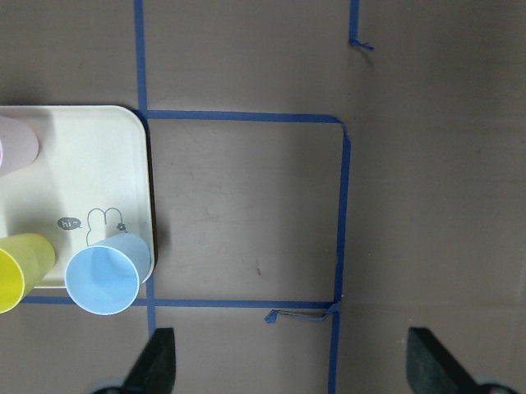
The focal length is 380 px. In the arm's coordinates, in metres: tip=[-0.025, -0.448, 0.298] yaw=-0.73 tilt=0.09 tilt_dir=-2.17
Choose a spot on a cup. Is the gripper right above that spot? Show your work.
Cup: at (104, 275)
Spot straight below the gripper: (272, 197)
Error right in the image ≈ -0.200 m
Error up in the image ≈ -0.086 m
Image right, in the arm's axes = (cos(yaw), sin(yaw)) = (cos(-0.73), sin(-0.73)) = (0.745, -0.667)
Image up, in the arm's axes = (-sin(yaw), cos(yaw)) = (0.667, 0.745)
Move = error right · image right + error up · image up = -0.200 · (0.745, -0.667) + (-0.086) · (0.667, 0.745) = (-0.206, 0.069) m
Target = tip + move = (-0.025, -0.448) + (-0.206, 0.069) = (-0.231, -0.379) m
Length of the move = √((-0.206)² + 0.069²) = 0.217 m
Lined up (within 0.02 m)? 0.217 ≥ 0.02, so no
